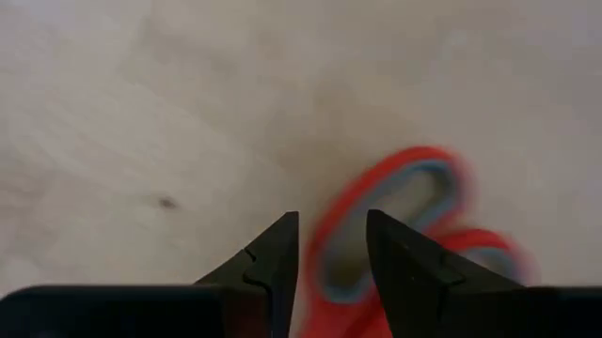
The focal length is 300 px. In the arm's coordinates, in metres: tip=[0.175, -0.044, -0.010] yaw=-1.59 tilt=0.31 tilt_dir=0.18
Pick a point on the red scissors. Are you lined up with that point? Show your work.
Red scissors: pixel (345, 313)
Going straight down, the gripper lands at: (331, 218)
Gap right in the picture ≈ 0.006 m
Gap up in the picture ≈ -0.036 m
Picture right, in the arm's axes = (cos(yaw), sin(yaw)) = (cos(-1.59), sin(-1.59)) = (-0.019, -1.000)
Picture up, in the arm's axes = (-sin(yaw), cos(yaw)) = (1.000, -0.019)
Move = gap right * picture right + gap up * picture up = 0.006 * (-0.019, -1.000) + (-0.036) * (1.000, -0.019) = (-0.036, -0.005) m
New position = tip + move = (0.175, -0.044) + (-0.036, -0.005) = (0.139, -0.049) m
Distance to move = sqrt((-0.036)^2 + (-0.005)^2) = 0.036 m
Lined up (within 0.02 m)? 0.036 >= 0.02, so no
